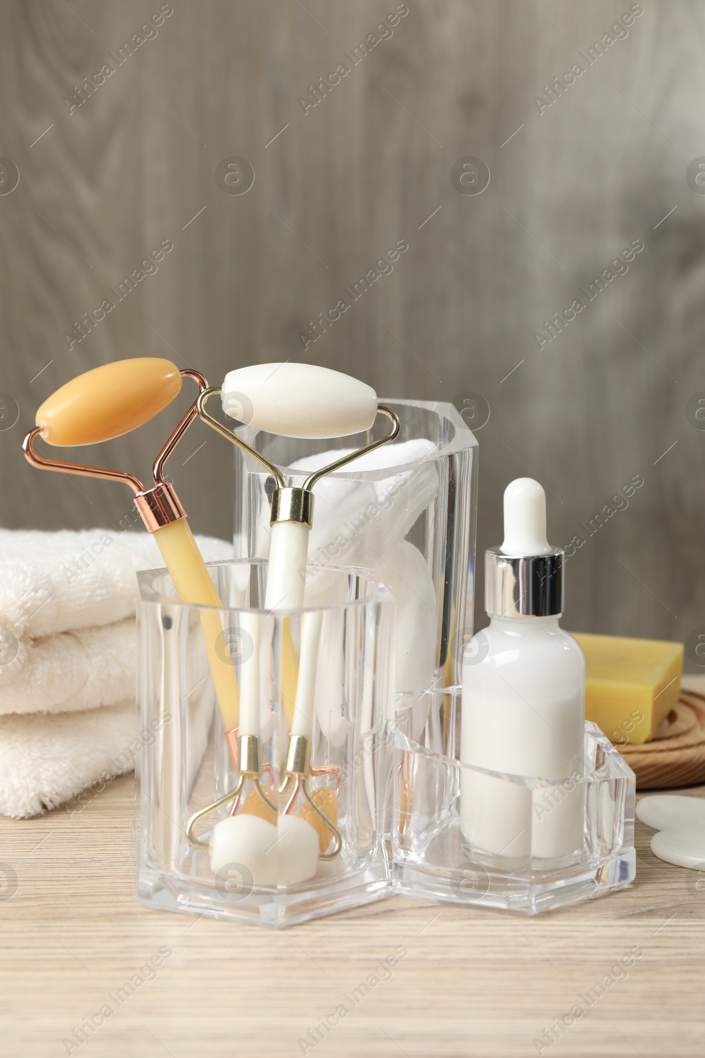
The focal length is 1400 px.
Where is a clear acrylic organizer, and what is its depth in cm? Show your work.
Location: (209, 760)
Edge pixels: (254, 922), (266, 563)
Apparent size = sqrt((266 - 254)^2 + (922 - 563)^2) = 359 px
Real size: about 9.5 cm
Depth = focal length * real size / apparent size = 1400 * 9.5 / 359 = 37.0 cm
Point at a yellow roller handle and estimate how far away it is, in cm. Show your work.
Location: (202, 595)
Edge pixels: (172, 523), (236, 726)
Apparent size = sqrt((236 - 172)^2 + (726 - 523)^2) = 213 px
Real size: about 5.7 cm
Depth = focal length * real size / apparent size = 1400 * 5.7 / 213 = 37.5 cm
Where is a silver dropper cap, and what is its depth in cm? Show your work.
Location: (525, 559)
Edge pixels: (523, 616), (525, 477)
Apparent size = sqrt((525 - 523)^2 + (616 - 477)^2) = 139 px
Real size: about 3.7 cm
Depth = focal length * real size / apparent size = 1400 * 3.7 / 139 = 37.3 cm
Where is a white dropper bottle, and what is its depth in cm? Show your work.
Location: (523, 702)
Edge pixels: (520, 868), (523, 477)
Apparent size = sqrt((523 - 520)^2 + (868 - 477)^2) = 391 px
Real size: about 10.3 cm
Depth = focal length * real size / apparent size = 1400 * 10.3 / 391 = 36.9 cm
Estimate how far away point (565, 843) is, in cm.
37.5
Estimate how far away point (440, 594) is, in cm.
41.8
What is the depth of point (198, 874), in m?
0.37
